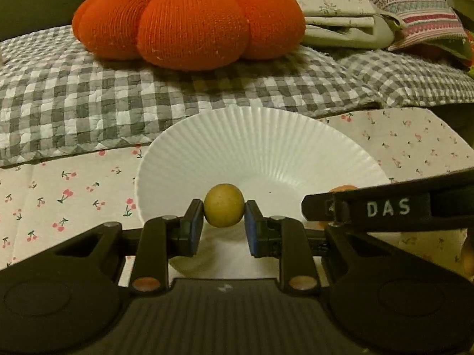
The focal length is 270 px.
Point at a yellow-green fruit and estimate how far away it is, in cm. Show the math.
Pixel: (224, 202)
Endpoints: (224, 183), (224, 226)
Span in pixels = 226 - 183 = 43 px
Actual span ~ 2.4 cm
Depth = focal length * actual span / span in pixels = 270 * 2.4 / 43 = 15.1 cm
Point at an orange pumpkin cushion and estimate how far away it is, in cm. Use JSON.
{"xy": [185, 26], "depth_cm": 25.4}
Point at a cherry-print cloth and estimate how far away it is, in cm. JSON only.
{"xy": [2, 216], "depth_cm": 18.5}
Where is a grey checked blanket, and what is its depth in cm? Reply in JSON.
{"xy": [53, 102], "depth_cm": 25.5}
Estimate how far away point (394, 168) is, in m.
0.27
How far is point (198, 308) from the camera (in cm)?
5.2
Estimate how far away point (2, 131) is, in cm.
22.8
